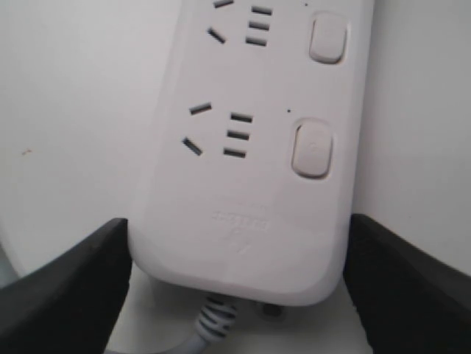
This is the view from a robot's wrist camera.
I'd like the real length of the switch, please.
1.9 cm

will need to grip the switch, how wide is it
1.2 cm

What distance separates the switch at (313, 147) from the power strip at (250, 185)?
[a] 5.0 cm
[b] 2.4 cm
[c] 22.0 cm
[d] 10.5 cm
b

